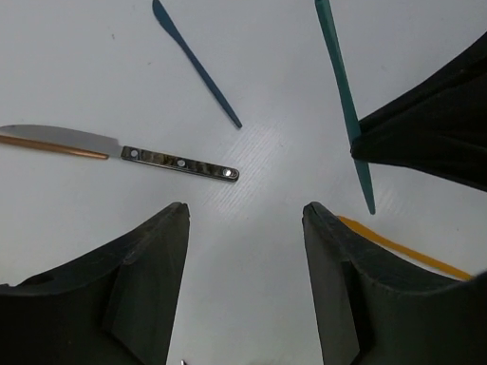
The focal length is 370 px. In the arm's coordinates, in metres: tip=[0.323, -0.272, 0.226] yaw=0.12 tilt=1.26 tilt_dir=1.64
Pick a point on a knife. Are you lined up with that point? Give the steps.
Knife: at (103, 145)
Where the gripper would land if it went straight down: (221, 264)
Error right in the picture ≈ -0.119 m
Error up in the picture ≈ 0.110 m
Picture right, in the arm's axes = (cos(yaw), sin(yaw)) = (cos(0.12), sin(0.12)) = (0.993, 0.120)
Picture up, in the arm's axes = (-sin(yaw), cos(yaw)) = (-0.120, 0.993)
Move = error right × picture right + error up × picture up = -0.119 × (0.993, 0.120) + 0.110 × (-0.120, 0.993) = (-0.131, 0.095) m
Target = tip + move = (0.323, -0.272) + (-0.131, 0.095) = (0.192, -0.177) m
Length of the move = √((-0.131)² + 0.095²) = 0.162 m
Lined up (within 0.02 m)? 0.162 ≥ 0.02, so no
